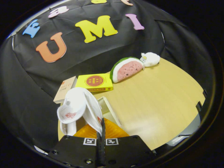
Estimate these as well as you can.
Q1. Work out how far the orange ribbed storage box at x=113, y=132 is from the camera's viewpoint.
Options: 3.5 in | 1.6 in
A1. 3.5 in

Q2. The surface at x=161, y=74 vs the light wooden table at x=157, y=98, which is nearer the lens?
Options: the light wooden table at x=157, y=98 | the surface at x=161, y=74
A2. the light wooden table at x=157, y=98

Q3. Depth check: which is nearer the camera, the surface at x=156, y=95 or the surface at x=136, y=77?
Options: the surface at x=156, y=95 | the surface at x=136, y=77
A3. the surface at x=156, y=95

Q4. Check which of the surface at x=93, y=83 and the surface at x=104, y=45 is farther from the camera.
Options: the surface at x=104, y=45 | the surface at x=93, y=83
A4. the surface at x=104, y=45

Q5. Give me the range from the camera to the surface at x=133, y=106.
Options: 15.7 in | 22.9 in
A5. 15.7 in

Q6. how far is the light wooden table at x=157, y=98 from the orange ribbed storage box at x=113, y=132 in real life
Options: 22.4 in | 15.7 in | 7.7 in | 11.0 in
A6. 15.7 in

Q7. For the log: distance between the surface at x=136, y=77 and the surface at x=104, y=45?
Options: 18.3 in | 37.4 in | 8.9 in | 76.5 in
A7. 18.3 in

